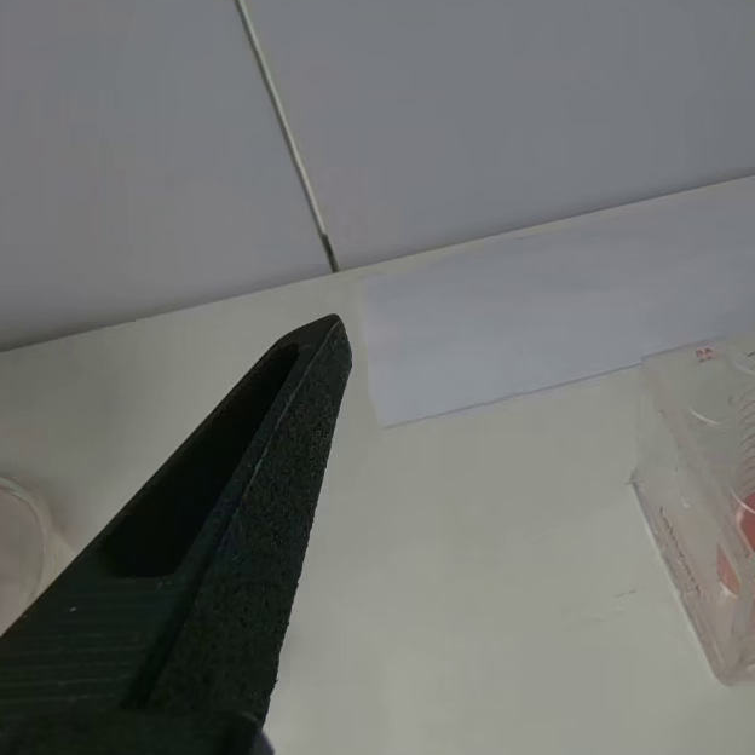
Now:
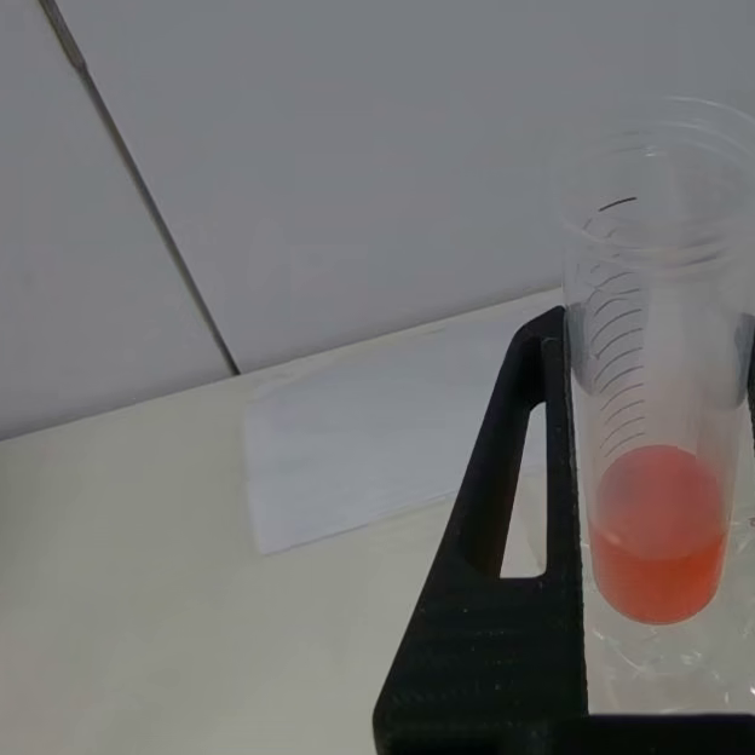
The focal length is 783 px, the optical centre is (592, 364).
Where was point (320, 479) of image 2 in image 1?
[428, 366]
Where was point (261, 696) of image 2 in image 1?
[394, 545]
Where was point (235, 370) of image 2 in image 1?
[334, 268]
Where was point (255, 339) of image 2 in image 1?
[359, 239]
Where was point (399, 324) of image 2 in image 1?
[488, 231]
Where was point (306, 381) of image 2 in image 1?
[407, 279]
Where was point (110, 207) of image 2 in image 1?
[245, 106]
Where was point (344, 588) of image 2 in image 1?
[458, 460]
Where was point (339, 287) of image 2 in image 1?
[438, 192]
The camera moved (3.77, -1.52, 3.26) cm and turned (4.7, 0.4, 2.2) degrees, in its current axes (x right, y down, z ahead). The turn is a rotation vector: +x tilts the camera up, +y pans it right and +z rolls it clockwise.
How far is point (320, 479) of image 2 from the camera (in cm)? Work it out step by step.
In image 1: (428, 366)
Lens distortion: small
With the camera's turn undone = (428, 366) rotated by (-4.7, -0.4, -2.2) degrees = (423, 437)
Parallax in x = 423 - 320 = 103 px
Pixels from centre = 423 - 592 = -169 px
Depth = (focal length × move right - pixels from centre × move ahead) / parallax = (783 × 3.77 - (-169) × 3.26) / 103 = (2951.91 - (-550.94)) / 103 = 3502.85 / 103 = 34.0 cm
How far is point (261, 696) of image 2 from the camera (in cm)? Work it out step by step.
In image 1: (394, 545)
Lens distortion: small
With the camera's turn undone = (394, 545) rotated by (-4.7, -0.4, -2.2) degrees = (392, 622)
Parallax in x = 392 - 261 = 131 px
Pixels from centre = 392 - 592 = -200 px
Depth = (focal length × move right - pixels from centre × move ahead) / parallax = (783 × 3.77 - (-200) × 3.26) / 131 = (2951.91 - (-652)) / 131 = 3603.91 / 131 = 27.5 cm
